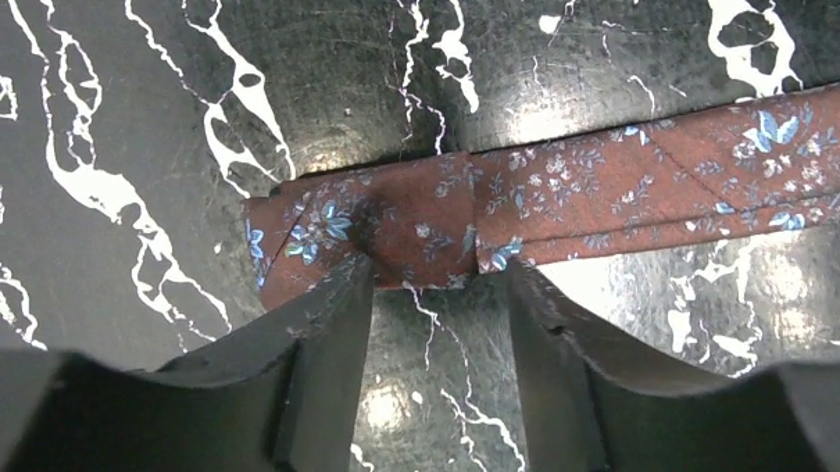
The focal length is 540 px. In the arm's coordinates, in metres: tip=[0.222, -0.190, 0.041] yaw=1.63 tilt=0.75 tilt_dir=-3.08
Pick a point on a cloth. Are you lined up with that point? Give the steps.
Cloth: at (794, 161)
Going straight down, the gripper lands at: (440, 260)
Error right in the picture: about 0.108 m
Error up in the picture: about 0.031 m
Picture right, in the arm's axes = (cos(yaw), sin(yaw)) = (cos(1.63), sin(1.63)) = (-0.059, 0.998)
Picture up, in the arm's axes = (-sin(yaw), cos(yaw)) = (-0.998, -0.059)
Move = error right * picture right + error up * picture up = 0.108 * (-0.059, 0.998) + 0.031 * (-0.998, -0.059) = (-0.037, 0.106) m
Target = tip + move = (0.222, -0.190) + (-0.037, 0.106) = (0.185, -0.084) m
Distance to move = sqrt((-0.037)^2 + 0.106^2) = 0.112 m
Lined up (within 0.02 m)? 0.112 >= 0.02, so no
